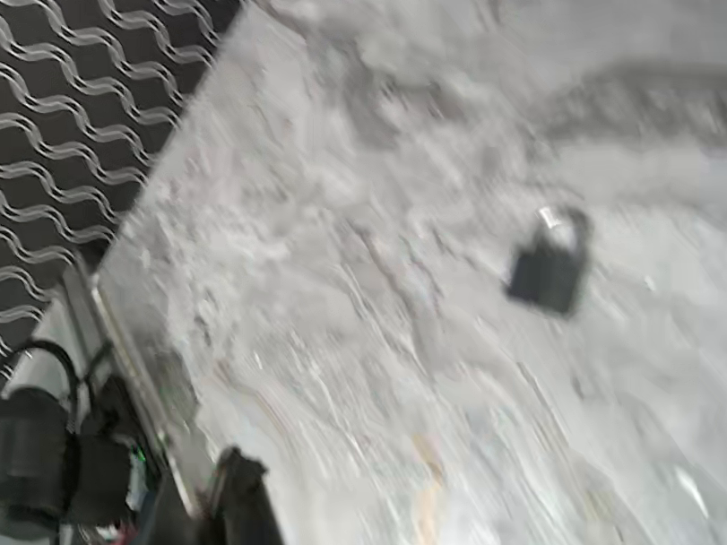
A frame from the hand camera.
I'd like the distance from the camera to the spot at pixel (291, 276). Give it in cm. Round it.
approximately 47 cm

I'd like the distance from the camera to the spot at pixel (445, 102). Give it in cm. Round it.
approximately 42 cm

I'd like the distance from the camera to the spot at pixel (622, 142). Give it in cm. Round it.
approximately 34 cm

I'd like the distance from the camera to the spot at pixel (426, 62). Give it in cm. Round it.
approximately 44 cm

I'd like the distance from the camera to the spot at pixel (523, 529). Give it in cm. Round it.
approximately 33 cm

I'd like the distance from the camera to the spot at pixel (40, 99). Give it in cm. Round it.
approximately 58 cm

